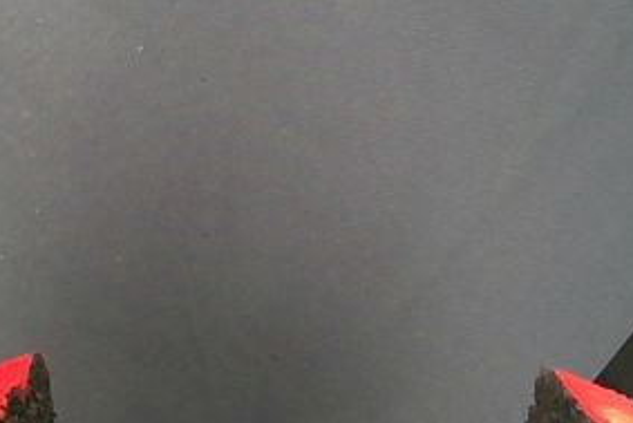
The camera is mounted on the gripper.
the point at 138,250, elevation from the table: 0.0 cm
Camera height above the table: 21.9 cm
